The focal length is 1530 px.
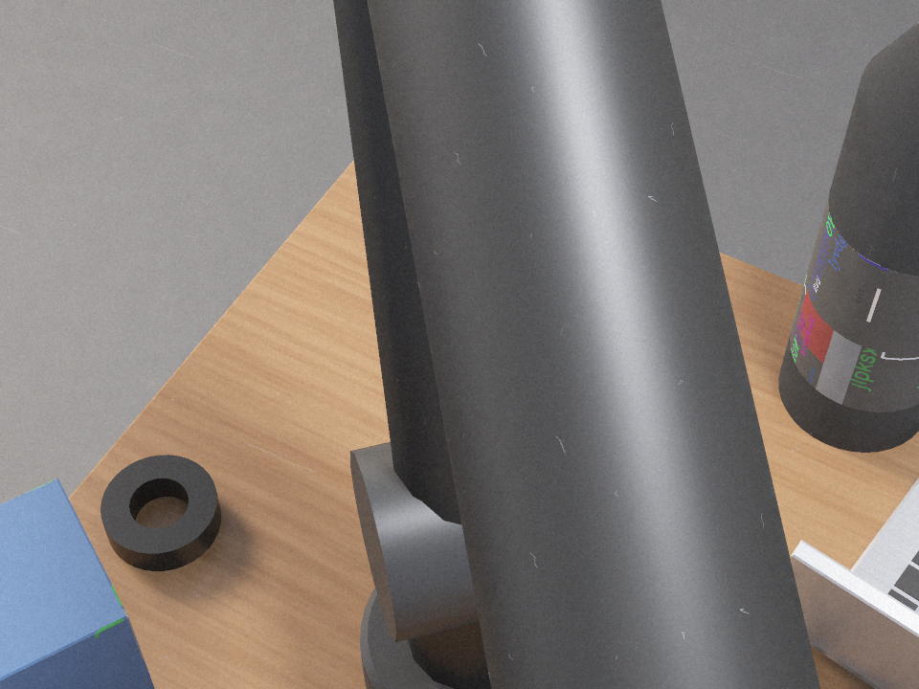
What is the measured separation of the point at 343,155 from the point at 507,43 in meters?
1.799

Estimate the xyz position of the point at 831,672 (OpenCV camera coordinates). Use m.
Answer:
(0.192, 0.169, 0.790)

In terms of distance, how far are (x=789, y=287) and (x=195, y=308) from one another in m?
1.121

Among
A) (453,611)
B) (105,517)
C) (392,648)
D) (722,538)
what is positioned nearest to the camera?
(722,538)

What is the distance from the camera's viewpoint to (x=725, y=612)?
290mm

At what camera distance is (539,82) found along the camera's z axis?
1.031ft

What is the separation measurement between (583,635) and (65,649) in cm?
32.5

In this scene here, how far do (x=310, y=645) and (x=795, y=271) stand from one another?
130.1cm

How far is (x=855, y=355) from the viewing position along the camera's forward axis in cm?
81.0

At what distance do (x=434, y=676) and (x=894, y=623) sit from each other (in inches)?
9.31

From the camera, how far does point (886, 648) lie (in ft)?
2.183

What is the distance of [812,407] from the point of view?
86.3 centimetres

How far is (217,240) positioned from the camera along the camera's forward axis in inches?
78.81

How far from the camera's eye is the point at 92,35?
7.375ft

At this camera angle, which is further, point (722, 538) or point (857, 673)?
point (857, 673)

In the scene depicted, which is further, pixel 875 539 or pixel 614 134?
pixel 875 539

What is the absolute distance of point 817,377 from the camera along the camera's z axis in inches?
33.23

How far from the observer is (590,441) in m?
0.297

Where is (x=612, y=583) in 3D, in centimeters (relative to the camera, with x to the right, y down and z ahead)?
(2.9, 4.5, 29.0)

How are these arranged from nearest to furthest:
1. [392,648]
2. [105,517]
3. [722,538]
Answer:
[722,538]
[392,648]
[105,517]

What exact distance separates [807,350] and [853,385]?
3.2 cm

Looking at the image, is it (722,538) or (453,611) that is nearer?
(722,538)

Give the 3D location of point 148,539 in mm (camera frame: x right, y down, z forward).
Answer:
(-166, 104, 816)
